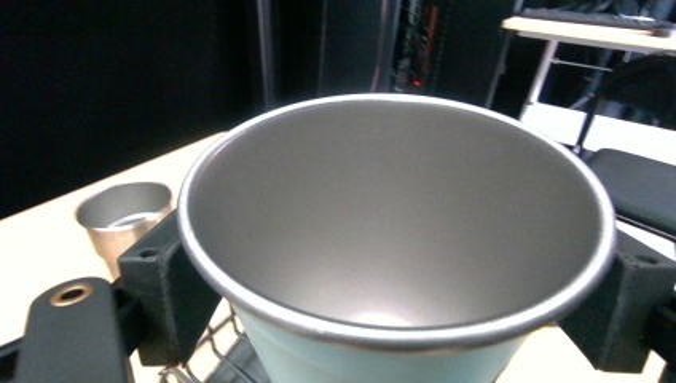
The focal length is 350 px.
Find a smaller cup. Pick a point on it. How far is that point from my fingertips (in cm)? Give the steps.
Where the fingertips would meet: pixel (364, 218), depth ~ 11.2 cm
Smaller cup: pixel (118, 214), depth ~ 33.8 cm
Forward = object depth - fingertip depth = 33.8 - 11.2 = 22.6 cm
Right of the fingertips ~ -22.3 cm
Down from the fingertips ~ 1.4 cm
Total distance = sqrt(forward**2 + right**2 + down**2) = sqrt(22.6**2 + (-22.3)**2 + 1.4**2) = 31.8 cm
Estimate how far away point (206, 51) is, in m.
1.340
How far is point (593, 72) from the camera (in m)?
1.510
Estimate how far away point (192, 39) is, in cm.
127.6
